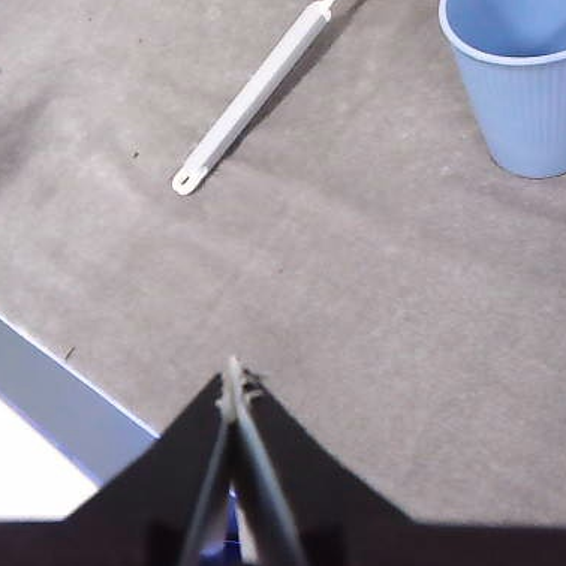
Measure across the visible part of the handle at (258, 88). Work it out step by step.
Physical span ≈ 16.4 cm
Edge pixels: (177, 192), (325, 4)
Span in the image = √((325 − 177)² + (192 − 4)²) = 239 px
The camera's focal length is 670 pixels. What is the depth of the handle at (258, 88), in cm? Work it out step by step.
Distance from the camera = focal length × physical span ÷ span in the image = 670 × 16.4 ÷ 239 = 46.0 cm
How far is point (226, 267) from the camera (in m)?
0.425
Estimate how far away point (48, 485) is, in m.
0.406
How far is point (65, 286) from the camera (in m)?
0.468
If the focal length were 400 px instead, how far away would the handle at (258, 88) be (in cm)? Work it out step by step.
Distance from the camera = focal length × physical span ÷ span in the image = 400 × 16.4 ÷ 239 = 27.4 cm
